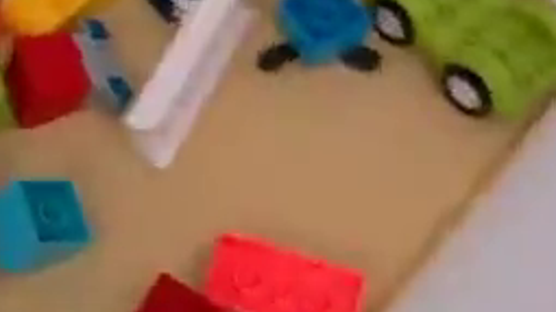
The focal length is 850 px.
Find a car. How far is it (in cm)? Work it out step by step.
Location: (515, 51)
Edge pixels: (469, 19), (547, 97)
Span in pixels = sqrt((547 - 469)**2 + (97 - 19)**2) = 110 px
Physical span ~ 5.1 cm
Depth = focal length * physical span / span in pixels = 850 * 5.1 / 110 = 39.4 cm
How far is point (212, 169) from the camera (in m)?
0.39
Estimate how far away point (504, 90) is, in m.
0.38
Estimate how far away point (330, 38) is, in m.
0.40
